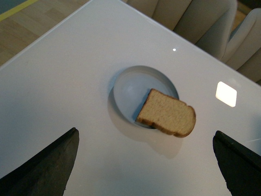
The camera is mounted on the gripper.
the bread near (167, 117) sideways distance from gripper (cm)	right: 8.7
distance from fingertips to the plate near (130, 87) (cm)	37.4
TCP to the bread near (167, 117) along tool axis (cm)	26.4
